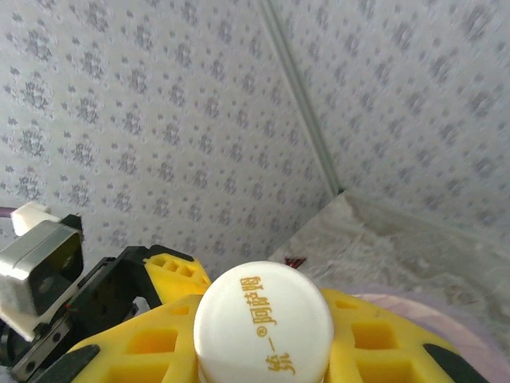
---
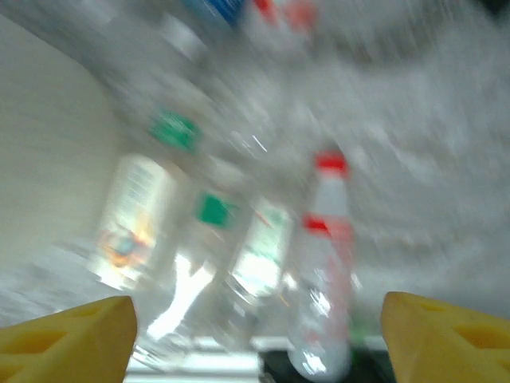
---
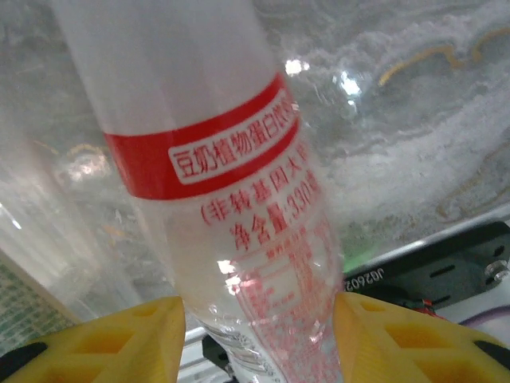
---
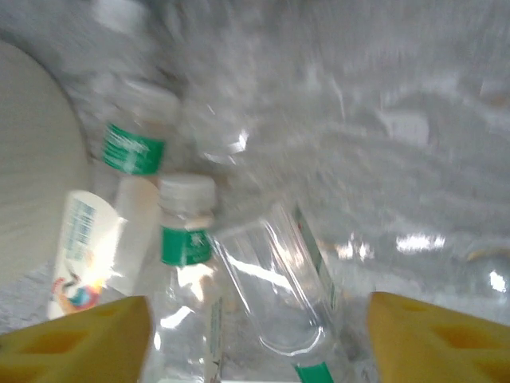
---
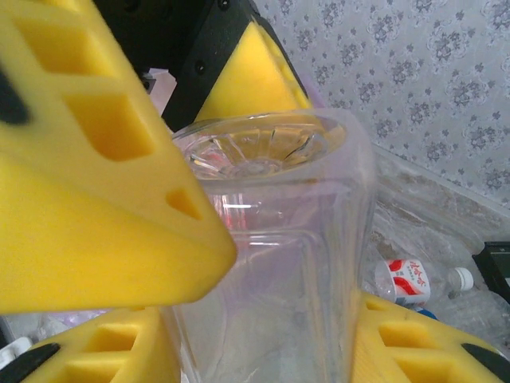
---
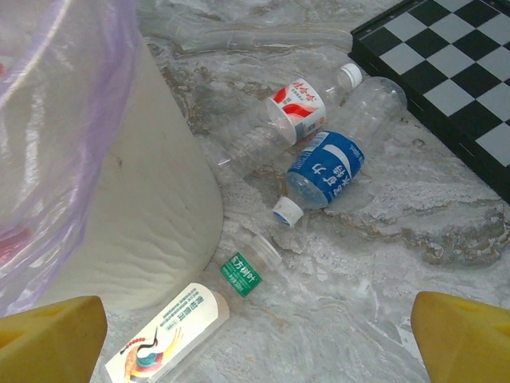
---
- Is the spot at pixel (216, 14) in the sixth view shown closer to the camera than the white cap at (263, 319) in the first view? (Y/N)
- N
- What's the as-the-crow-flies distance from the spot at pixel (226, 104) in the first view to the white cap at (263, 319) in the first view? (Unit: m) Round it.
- 0.74m
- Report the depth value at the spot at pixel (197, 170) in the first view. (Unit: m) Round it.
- 0.76m
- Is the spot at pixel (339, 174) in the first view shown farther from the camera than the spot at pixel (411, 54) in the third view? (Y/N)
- Y
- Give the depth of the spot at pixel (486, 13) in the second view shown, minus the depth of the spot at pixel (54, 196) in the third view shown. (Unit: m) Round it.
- 0.19m
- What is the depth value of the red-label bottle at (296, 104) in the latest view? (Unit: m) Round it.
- 0.37m
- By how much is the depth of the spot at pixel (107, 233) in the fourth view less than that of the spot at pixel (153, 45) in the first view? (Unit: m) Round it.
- 0.43m
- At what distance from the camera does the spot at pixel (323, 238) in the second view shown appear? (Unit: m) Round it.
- 0.32m
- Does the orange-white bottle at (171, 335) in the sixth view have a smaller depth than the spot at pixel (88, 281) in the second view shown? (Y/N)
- Y
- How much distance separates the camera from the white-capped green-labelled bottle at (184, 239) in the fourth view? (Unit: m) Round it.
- 0.21m
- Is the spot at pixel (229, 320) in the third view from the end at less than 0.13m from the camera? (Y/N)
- N
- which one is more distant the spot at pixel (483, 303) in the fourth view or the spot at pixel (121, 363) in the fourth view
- The spot at pixel (483, 303) in the fourth view
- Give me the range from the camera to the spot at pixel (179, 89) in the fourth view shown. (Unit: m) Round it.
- 0.24m
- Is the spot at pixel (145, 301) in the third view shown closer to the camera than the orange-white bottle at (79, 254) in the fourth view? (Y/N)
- Y
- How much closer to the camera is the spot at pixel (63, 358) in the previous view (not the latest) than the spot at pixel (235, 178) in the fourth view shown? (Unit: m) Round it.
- 0.18m
